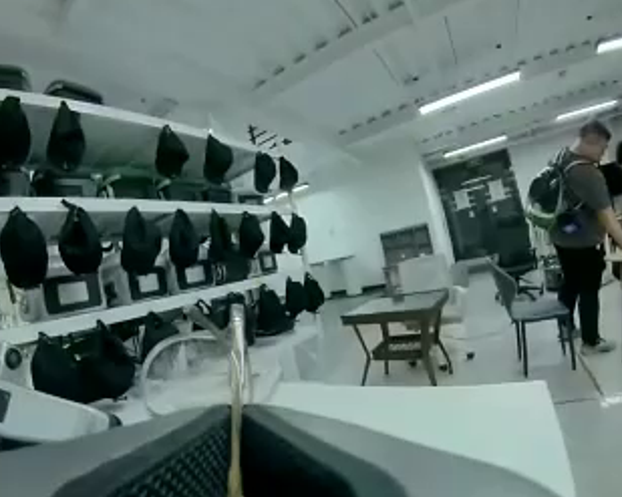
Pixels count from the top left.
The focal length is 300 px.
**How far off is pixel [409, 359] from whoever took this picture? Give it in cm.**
207.3 cm.

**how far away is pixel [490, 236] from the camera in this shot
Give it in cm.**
480.0 cm.

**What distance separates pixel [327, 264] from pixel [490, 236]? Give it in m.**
2.721 m.

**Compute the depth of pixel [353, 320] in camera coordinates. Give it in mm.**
2023 mm.

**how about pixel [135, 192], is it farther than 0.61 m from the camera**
Yes.

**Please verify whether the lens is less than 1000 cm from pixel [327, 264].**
Yes.

